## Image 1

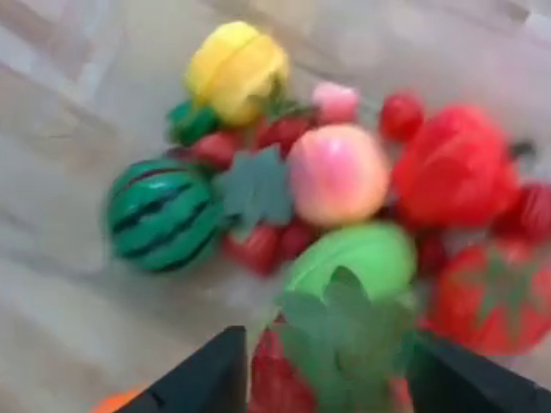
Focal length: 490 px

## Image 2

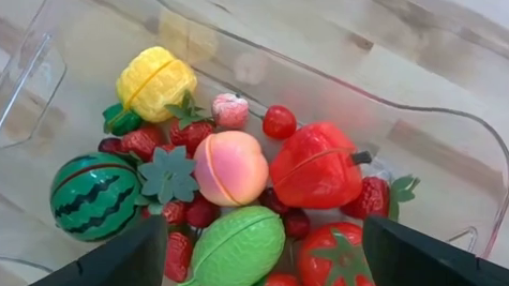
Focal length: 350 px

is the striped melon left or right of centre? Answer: Left
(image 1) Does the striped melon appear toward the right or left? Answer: Left
